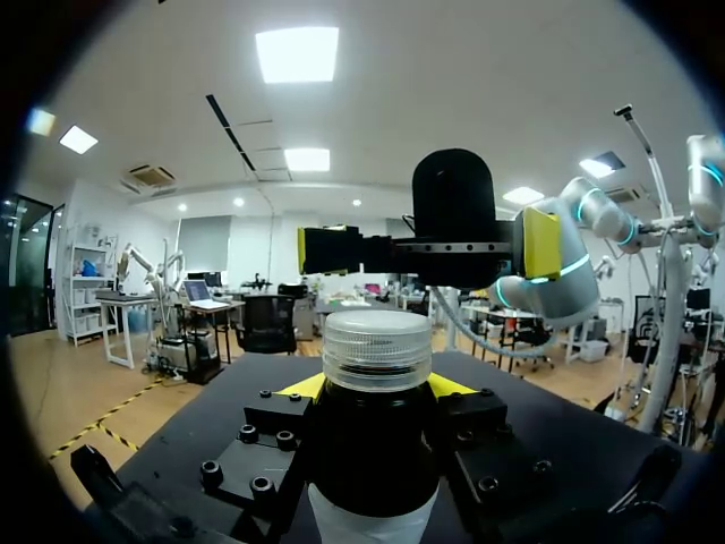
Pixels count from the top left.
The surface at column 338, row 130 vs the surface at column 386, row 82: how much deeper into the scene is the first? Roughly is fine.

Approximately 0.7 m.

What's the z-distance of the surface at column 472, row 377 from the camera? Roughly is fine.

Approximately 0.5 m.

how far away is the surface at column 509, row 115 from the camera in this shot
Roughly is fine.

Approximately 1.5 m.

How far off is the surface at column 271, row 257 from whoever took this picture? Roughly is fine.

Approximately 4.4 m.

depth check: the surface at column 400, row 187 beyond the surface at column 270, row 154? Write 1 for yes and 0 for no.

1

